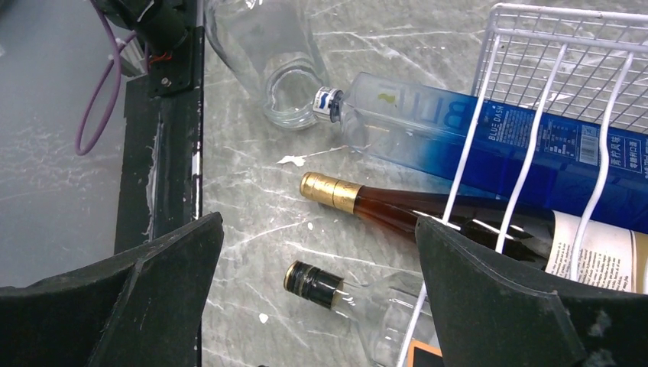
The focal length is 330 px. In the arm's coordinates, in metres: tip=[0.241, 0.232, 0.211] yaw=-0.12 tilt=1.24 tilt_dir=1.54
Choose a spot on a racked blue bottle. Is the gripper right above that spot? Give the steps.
Racked blue bottle: at (403, 120)
Spot straight below the gripper: (372, 269)
Error right in the picture ≈ 0.043 m
Error up in the picture ≈ 0.120 m
Picture right, in the arm's axes = (cos(yaw), sin(yaw)) = (cos(-0.12), sin(-0.12)) = (0.993, -0.120)
Picture up, in the arm's axes = (-sin(yaw), cos(yaw)) = (0.120, 0.993)
Move = error right × picture right + error up × picture up = 0.043 × (0.993, -0.120) + 0.120 × (0.120, 0.993) = (0.057, 0.114) m
Goal = tip + move = (0.241, 0.232) + (0.057, 0.114) = (0.298, 0.346) m
Length of the move = √(0.057² + 0.114²) = 0.127 m
Lined up (within 0.02 m)? 0.127 ≥ 0.02, so no
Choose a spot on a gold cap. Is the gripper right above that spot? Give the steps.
Gold cap: at (327, 190)
Spot straight below the gripper: (372, 269)
Error right in the picture ≈ -0.036 m
Error up in the picture ≈ 0.071 m
Picture right, in the arm's axes = (cos(yaw), sin(yaw)) = (cos(-0.12), sin(-0.12)) = (0.993, -0.120)
Picture up, in the arm's axes = (-sin(yaw), cos(yaw)) = (0.120, 0.993)
Move = error right × picture right + error up × picture up = -0.036 × (0.993, -0.120) + 0.071 × (0.120, 0.993) = (-0.027, 0.075) m
Goal = tip + move = (0.241, 0.232) + (-0.027, 0.075) = (0.214, 0.307) m
Length of the move = √((-0.027)² + 0.075²) = 0.080 m
Lined up (within 0.02 m)? 0.080 ≥ 0.02, so no
